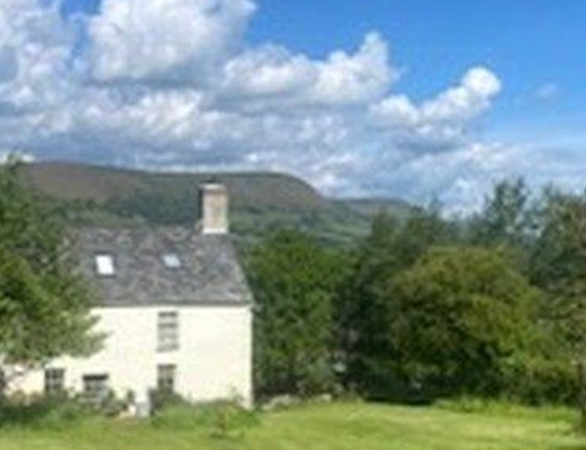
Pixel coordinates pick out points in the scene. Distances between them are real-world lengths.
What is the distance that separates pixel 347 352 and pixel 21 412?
34.2m

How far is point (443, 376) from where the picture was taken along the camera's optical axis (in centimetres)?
5583

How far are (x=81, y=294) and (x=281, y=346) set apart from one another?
3157 cm

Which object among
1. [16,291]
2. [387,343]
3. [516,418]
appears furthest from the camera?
[387,343]

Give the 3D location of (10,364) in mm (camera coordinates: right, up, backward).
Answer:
(-8134, -4004, -35115)

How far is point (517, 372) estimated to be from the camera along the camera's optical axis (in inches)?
1978

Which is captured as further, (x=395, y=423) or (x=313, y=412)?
(x=313, y=412)

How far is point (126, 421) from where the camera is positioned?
125ft

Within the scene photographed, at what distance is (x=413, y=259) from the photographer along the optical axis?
6711 cm

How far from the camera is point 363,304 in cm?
6845

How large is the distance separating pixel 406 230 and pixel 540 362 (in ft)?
69.1

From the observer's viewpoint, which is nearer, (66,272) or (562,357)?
(66,272)

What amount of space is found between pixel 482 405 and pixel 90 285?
16.2 metres

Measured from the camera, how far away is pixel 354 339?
2708 inches

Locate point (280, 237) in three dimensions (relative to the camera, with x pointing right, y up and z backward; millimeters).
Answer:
(-775, -714, -73172)

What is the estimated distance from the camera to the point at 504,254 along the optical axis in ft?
210

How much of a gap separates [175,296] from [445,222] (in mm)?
26641

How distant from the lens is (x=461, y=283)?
53260mm

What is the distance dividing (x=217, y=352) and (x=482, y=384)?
1150cm

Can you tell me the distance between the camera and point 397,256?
2667 inches

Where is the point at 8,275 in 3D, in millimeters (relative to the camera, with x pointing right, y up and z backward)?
(-7998, -1429, -34286)

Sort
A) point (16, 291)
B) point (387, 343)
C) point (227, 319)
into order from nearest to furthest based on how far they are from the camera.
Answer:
point (16, 291)
point (227, 319)
point (387, 343)
